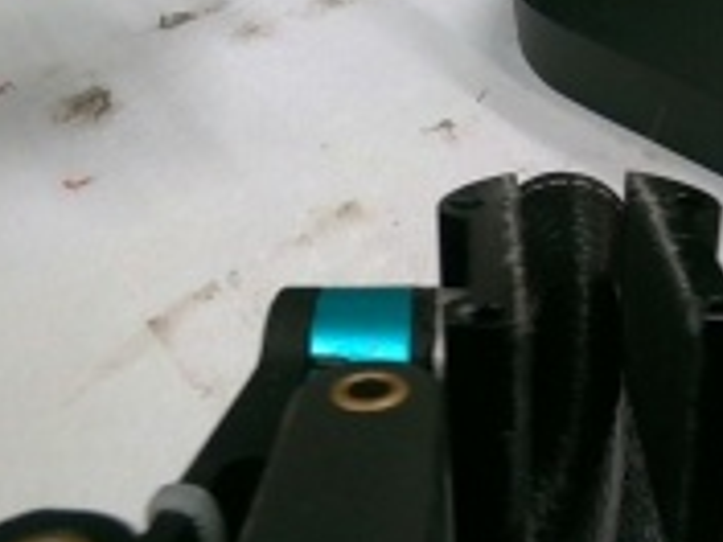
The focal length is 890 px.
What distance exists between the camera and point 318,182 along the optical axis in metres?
0.313

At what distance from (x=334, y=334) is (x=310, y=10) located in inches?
13.19

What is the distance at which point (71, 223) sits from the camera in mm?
330

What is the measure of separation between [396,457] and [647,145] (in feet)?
0.783

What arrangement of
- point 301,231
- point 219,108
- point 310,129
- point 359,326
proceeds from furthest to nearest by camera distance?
point 219,108, point 310,129, point 301,231, point 359,326

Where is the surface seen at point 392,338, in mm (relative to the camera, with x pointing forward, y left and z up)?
(91, -3, -7)

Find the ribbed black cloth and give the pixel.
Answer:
(560,490)

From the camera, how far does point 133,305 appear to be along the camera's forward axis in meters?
0.290

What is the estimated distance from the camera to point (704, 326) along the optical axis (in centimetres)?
8.1

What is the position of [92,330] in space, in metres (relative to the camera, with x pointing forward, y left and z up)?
(0.286, 0.080, -0.018)

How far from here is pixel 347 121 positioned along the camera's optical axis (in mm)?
336

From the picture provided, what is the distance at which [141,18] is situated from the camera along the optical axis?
437mm

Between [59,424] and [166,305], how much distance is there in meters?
0.047

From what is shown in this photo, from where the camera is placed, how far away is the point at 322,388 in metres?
0.079

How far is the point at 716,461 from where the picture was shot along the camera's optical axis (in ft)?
0.276

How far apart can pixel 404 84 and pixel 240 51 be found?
0.281ft

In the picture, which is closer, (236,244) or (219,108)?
(236,244)

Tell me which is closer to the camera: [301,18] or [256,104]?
[256,104]
